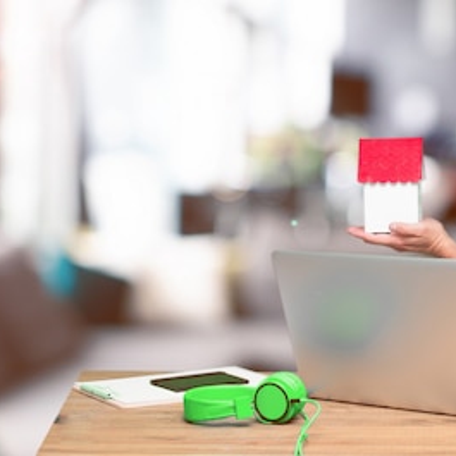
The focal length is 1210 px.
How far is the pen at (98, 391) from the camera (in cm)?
175.5
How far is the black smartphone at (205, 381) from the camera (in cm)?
182.0
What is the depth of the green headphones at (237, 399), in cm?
156.6
